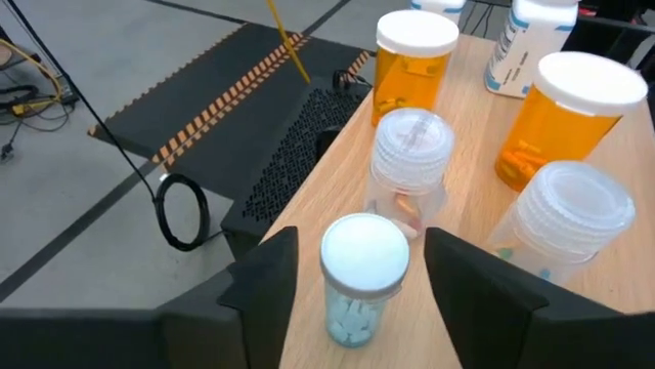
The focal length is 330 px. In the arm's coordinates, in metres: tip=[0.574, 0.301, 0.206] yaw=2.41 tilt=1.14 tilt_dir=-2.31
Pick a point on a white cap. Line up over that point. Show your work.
White cap: pixel (364, 276)
Going straight down, the gripper lands at: (360, 245)
Error right in the image ~ 0.001 m
Error up in the image ~ -0.016 m
Image right, in the arm's axes = (cos(yaw), sin(yaw)) = (cos(2.41), sin(2.41)) = (-0.744, 0.668)
Image up, in the arm's axes = (-sin(yaw), cos(yaw)) = (-0.668, -0.744)
Move = error right * image right + error up * image up = 0.001 * (-0.744, 0.668) + (-0.016) * (-0.668, -0.744) = (0.010, 0.013) m
Target = tip + move = (0.574, 0.301) + (0.010, 0.013) = (0.584, 0.314) m
Length of the move = sqrt(0.010**2 + 0.013**2) = 0.016 m
Lined up to begin with (within 0.02 m)? 0.016 < 0.02, so yes
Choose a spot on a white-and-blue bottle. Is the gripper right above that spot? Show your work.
White-and-blue bottle: pixel (533, 41)
Going straight down, the gripper lands at: (360, 245)
Error right in the image ~ 0.125 m
Error up in the image ~ 0.158 m
Image right, in the arm's axes = (cos(yaw), sin(yaw)) = (cos(2.41), sin(2.41)) = (-0.744, 0.668)
Image up, in the arm's axes = (-sin(yaw), cos(yaw)) = (-0.668, -0.744)
Move = error right * image right + error up * image up = 0.125 * (-0.744, 0.668) + 0.158 * (-0.668, -0.744) = (-0.199, -0.034) m
Target = tip + move = (0.574, 0.301) + (-0.199, -0.034) = (0.375, 0.267) m
Length of the move = sqrt((-0.199)**2 + (-0.034)**2) = 0.202 m
Lined up (within 0.02 m)? 0.202 >= 0.02, so no
